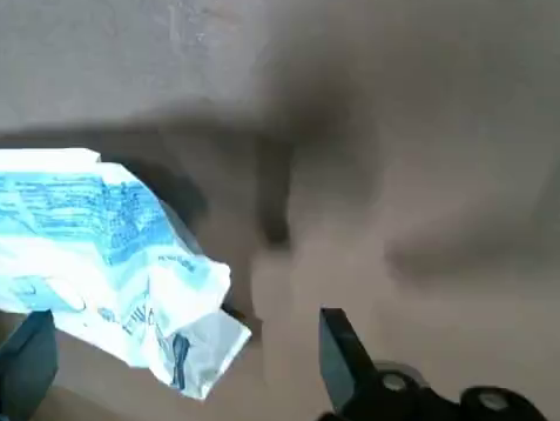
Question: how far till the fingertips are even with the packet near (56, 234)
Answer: 0.038 m

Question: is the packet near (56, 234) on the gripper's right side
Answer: no

